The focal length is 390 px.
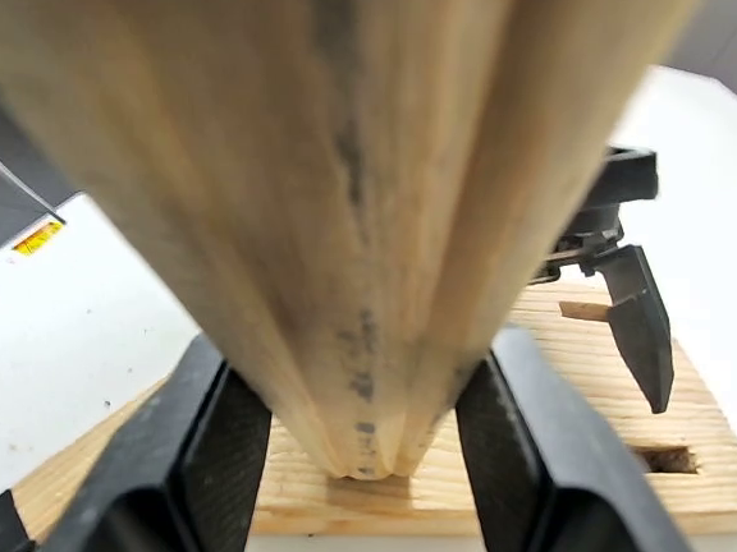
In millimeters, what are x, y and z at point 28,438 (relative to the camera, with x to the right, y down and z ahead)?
(-148, 71, 168)

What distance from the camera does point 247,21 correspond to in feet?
0.101

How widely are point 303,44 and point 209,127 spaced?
11 millimetres

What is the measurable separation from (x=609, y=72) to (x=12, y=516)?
0.216 meters

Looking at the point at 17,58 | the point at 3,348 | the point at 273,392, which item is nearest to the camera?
the point at 17,58

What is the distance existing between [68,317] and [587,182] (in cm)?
25.0

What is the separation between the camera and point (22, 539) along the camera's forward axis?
0.136 metres

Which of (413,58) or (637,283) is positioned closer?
(413,58)

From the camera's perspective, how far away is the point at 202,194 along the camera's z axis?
1.61 inches

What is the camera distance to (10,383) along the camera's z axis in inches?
7.19

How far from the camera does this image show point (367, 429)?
0.083m

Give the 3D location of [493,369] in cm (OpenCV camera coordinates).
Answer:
(2.1, 1.6, 6.4)

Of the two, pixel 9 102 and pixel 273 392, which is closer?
pixel 9 102

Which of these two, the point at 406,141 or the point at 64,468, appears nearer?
the point at 406,141

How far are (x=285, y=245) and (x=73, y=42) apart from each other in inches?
0.98

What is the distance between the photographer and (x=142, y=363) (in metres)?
0.197

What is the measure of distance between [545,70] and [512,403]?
0.045 m

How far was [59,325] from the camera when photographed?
0.677 ft

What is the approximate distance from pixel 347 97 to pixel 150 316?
0.220 m

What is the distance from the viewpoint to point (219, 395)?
0.062 m

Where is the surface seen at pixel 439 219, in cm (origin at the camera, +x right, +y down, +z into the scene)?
(0.8, -0.7, 4.5)

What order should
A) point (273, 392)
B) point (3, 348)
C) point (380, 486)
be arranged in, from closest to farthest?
point (273, 392)
point (380, 486)
point (3, 348)

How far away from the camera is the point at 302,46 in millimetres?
32
